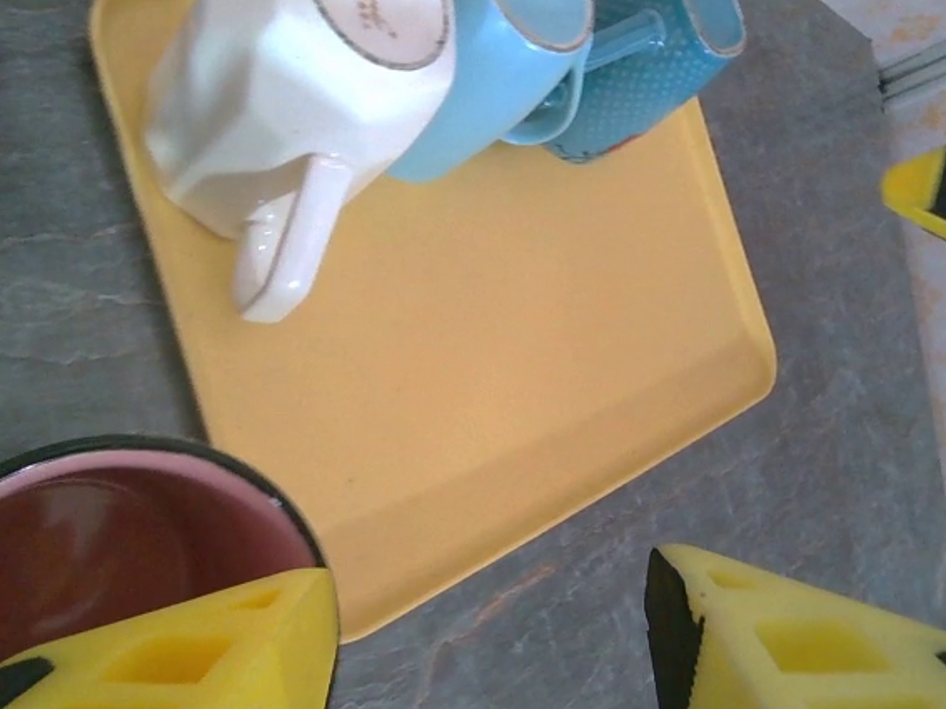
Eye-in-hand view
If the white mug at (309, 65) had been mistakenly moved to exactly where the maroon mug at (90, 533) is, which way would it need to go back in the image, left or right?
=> right
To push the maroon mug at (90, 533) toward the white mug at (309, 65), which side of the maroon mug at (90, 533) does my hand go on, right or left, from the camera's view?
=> left
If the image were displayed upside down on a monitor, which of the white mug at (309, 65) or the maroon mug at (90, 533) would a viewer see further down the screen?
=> the white mug
